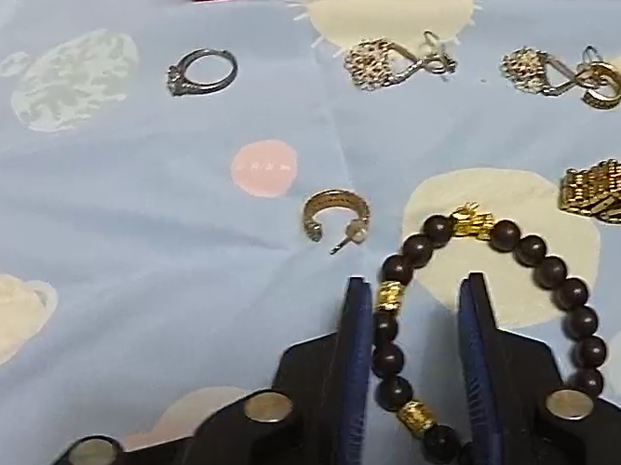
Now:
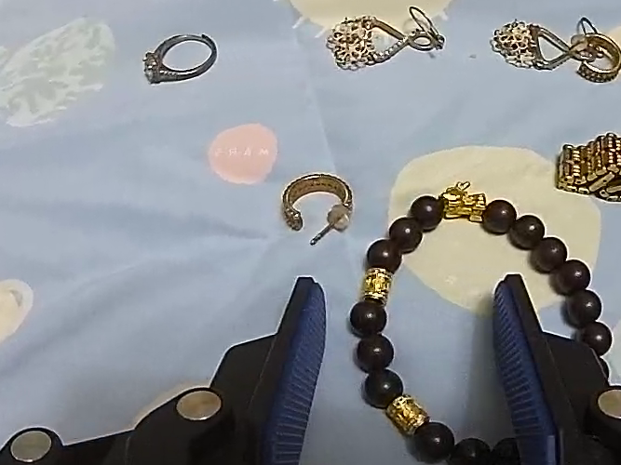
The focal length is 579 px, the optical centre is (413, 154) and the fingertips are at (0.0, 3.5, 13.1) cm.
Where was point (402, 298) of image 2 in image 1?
[414, 310]
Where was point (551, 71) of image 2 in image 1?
[557, 97]
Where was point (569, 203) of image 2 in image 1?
[571, 224]
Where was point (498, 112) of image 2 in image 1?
[506, 136]
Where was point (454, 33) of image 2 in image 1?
[466, 57]
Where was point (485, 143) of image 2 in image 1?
[493, 165]
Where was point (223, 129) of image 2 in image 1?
[245, 144]
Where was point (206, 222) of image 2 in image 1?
[228, 233]
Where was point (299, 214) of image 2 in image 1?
[319, 226]
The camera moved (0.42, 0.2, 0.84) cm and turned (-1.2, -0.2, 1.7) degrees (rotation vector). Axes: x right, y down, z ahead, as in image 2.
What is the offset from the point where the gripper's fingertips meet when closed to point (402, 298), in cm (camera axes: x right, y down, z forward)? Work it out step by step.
Same point in image 1: (414, 310)
Lens distortion: small
Without the rotation = (414, 310) rotated by (1.2, 0.2, -1.7) degrees = (420, 297)
Disparity in x = 420 − 402 = 18 px
Pixels from centre = 420 − 413 = 7 px
Depth = (focal length × move right − pixels from centre × move ahead) / disparity = (579 × 0.42 − 7 × 0.84) / 18 = (243.18 − 5.88) / 18 = 237.3 / 18 = 13.2 cm
Right of the camera = (x − centre x) × depth / focal length = (402 − 413) × 13.2 / 579 = -0.3 cm
Down from the camera = (y − centre y) × depth / focal length = (298 − 154) × 13.2 / 579 = 3.3 cm
From the fingertips = (right, down, depth) − fingertips = (-0.3, 3.3, 13.2) − (0.0, 3.5, 13.1) = (-0.3, -0.2, 0.1) cm
Between the fingers? yes
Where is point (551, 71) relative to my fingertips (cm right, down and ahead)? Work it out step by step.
Same point in image 1: (557, 97)
Lens distortion: small
Without the rotation = (557, 97) rotated by (1.2, 0.2, -1.7) degrees = (558, 80)
Disparity in y = 80 − 71 = 9 px, too small to triangulate
Depth by eye ≈ 17.6 cm
Right of the camera = (x − centre x) × depth / focal length = (551 − 413) × 17.6 / 579 = 4.2 cm
Down from the camera = (y − centre y) × depth / focal length = (71 − 154) × 17.6 / 579 = -2.5 cm
From the fingertips = (right, down, depth) − fingertips = (4.2, -2.5, 17.6) − (0.0, 3.5, 13.1) = (4.2, -6.0, 4.5) cm
Between the fingers? no
